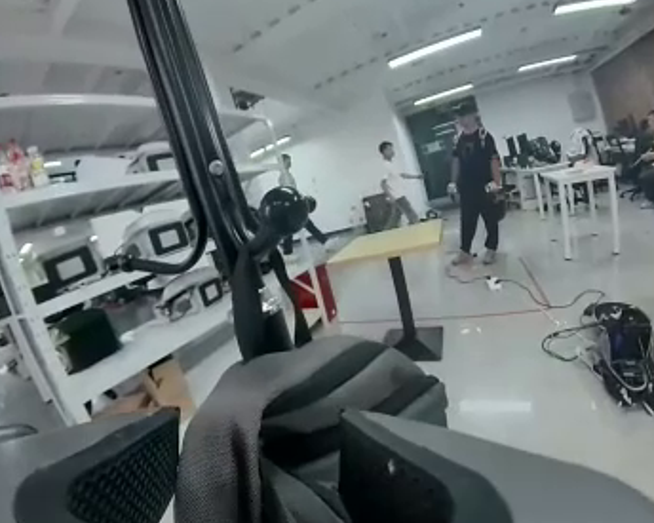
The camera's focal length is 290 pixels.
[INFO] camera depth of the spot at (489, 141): 2.56 meters.
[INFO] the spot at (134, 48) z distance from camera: 1.58 meters.
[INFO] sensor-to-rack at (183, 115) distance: 0.21 meters.
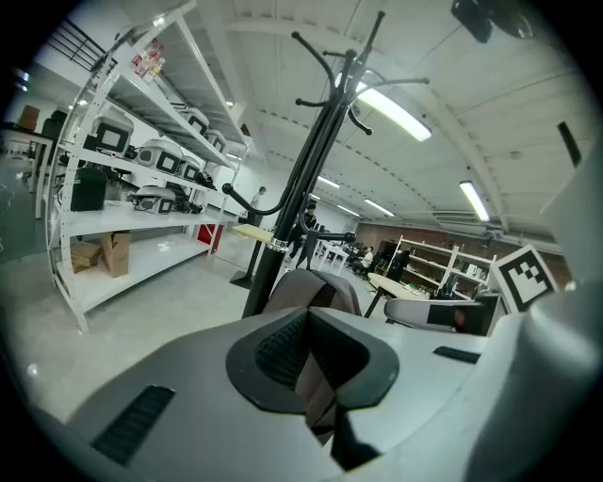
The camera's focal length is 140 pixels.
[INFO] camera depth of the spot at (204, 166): 1.82 meters.
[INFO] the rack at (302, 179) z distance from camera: 0.28 meters.
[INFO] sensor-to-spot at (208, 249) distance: 2.05 meters.
